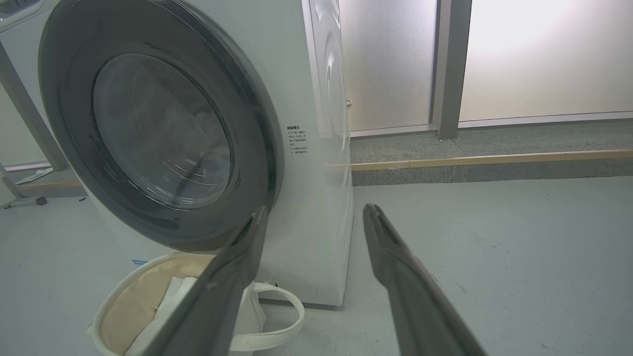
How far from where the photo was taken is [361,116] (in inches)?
51.70

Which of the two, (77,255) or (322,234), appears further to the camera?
(77,255)

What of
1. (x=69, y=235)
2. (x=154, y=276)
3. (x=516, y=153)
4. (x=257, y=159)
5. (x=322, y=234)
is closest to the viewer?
(x=257, y=159)

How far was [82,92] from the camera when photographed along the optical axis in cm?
45.2

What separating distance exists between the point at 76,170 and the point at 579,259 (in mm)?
1276

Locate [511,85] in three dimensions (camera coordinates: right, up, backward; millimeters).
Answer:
(940, 431, -1110)

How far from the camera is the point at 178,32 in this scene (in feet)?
1.09

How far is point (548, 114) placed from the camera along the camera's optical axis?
1.14 meters

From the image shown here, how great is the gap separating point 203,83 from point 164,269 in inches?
18.84

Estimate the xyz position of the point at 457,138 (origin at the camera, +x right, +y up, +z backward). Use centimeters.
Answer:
(71.4, 19.0, -118.6)

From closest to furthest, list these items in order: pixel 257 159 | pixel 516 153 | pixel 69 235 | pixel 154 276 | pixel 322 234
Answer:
pixel 257 159, pixel 322 234, pixel 154 276, pixel 516 153, pixel 69 235

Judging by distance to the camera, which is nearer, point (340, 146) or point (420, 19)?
point (340, 146)

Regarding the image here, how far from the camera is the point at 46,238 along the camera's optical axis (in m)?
1.17

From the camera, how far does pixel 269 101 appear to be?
0.39 meters

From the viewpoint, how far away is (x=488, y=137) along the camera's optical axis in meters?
1.14

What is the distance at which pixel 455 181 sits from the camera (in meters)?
1.07

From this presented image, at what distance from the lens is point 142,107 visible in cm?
49.1

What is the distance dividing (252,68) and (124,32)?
0.708 feet

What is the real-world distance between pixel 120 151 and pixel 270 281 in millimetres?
448

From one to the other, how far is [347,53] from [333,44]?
28.94 inches

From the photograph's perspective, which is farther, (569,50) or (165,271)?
(569,50)

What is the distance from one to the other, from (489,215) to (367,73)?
82.1 centimetres

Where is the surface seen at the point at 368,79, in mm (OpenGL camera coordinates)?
(278, 488, -1212)
